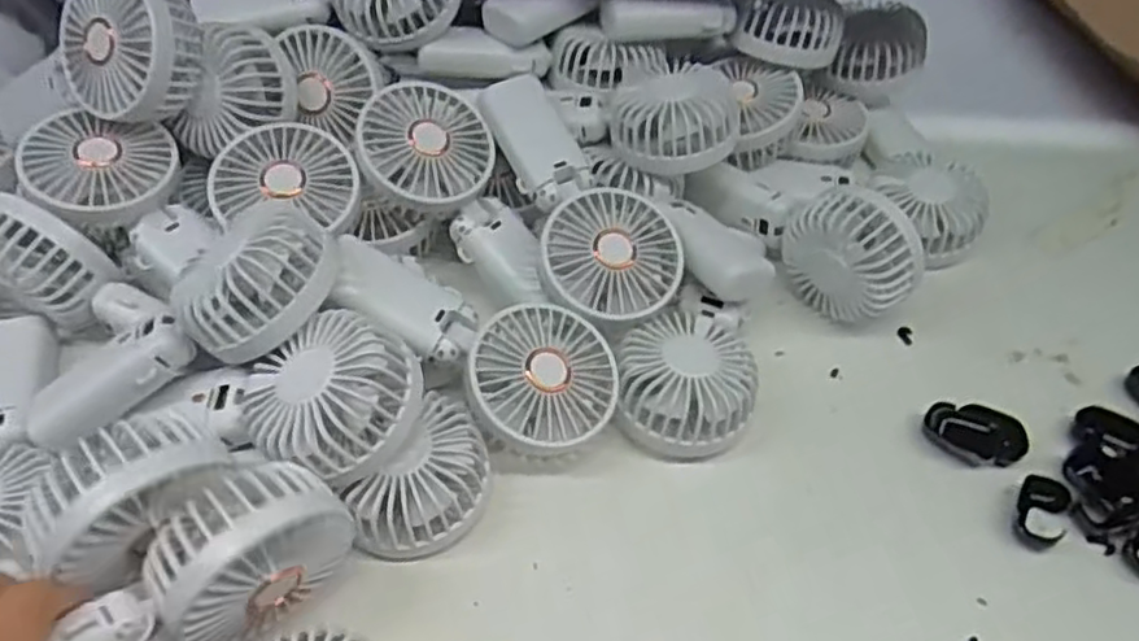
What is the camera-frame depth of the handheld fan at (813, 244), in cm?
56.4
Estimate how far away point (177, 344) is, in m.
0.418
